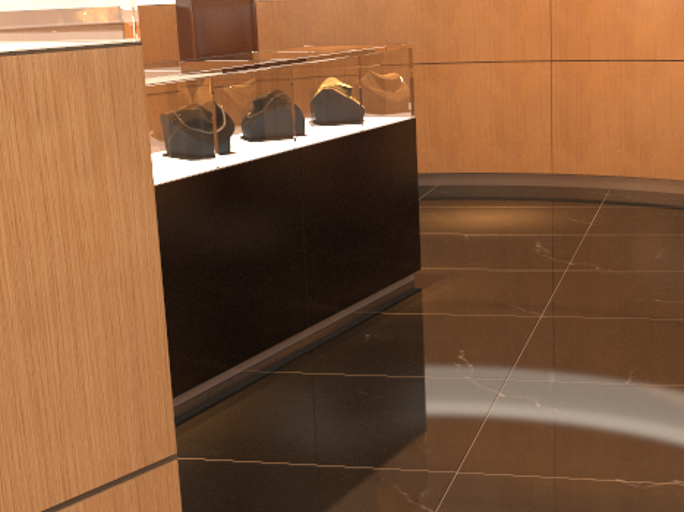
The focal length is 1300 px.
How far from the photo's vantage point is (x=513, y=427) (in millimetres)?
4468

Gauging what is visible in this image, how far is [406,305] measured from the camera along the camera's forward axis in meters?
6.30

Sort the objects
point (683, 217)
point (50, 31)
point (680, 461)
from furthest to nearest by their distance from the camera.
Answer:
point (683, 217) → point (680, 461) → point (50, 31)

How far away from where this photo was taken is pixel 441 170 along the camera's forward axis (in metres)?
9.99

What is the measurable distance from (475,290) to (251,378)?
171cm

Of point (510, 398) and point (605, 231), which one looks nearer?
point (510, 398)

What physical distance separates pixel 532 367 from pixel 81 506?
3.79 meters

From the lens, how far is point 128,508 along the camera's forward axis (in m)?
1.59

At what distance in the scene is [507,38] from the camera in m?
9.64

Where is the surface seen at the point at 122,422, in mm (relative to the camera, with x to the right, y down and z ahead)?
(-264, 201, 1568)

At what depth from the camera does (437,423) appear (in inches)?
179

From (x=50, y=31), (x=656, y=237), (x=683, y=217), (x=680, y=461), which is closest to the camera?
(x=50, y=31)

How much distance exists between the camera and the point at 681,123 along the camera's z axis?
8.99 m

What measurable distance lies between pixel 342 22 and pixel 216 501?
21.1ft

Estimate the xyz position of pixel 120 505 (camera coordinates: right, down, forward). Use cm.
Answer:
(-27, 30, 158)

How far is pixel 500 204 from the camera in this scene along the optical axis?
29.8ft

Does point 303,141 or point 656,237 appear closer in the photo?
point 303,141

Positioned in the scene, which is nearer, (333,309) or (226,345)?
(226,345)

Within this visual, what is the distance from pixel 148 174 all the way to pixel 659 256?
589 centimetres

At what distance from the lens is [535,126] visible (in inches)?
381

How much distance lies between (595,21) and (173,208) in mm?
5345

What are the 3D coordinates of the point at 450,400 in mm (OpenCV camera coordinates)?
(404, 538, 4808)

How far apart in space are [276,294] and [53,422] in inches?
157
